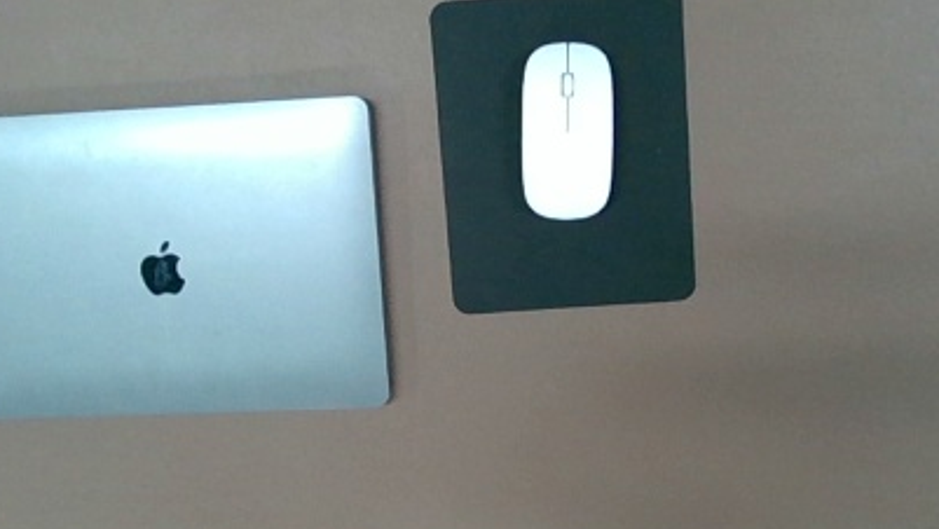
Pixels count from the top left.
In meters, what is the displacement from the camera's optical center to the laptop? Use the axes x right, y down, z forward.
(-0.234, -0.006, 0.618)
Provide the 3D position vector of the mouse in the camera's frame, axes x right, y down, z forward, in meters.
(0.044, -0.122, 0.576)
